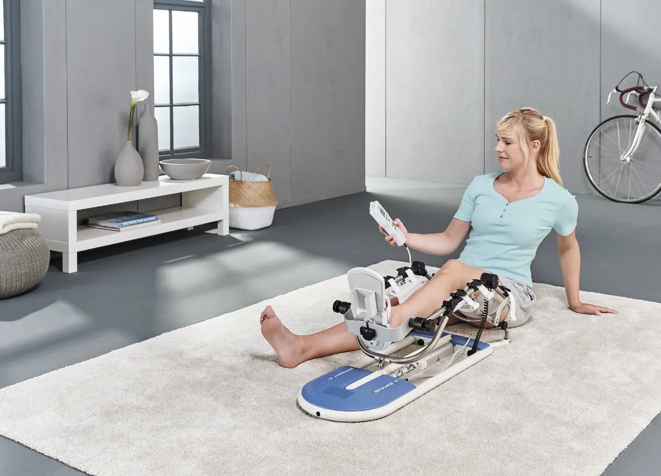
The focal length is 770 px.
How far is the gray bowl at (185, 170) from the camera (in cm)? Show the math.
Edges: (159, 166), (210, 166)
True size ≈ 33.3 cm
Apparent size = 210 - 159 = 51 px
Distance from the camera = focal length · true size / apparent size = 770 · 33.3 / 51 = 502.8 cm
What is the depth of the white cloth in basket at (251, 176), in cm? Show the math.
Edges: (229, 175), (268, 179)
True size ≈ 29.2 cm
Apparent size = √((268 - 229)² + (179 - 175)²) = 39 px
Distance from the camera = focal length · true size / apparent size = 770 · 29.2 / 39 = 576.5 cm
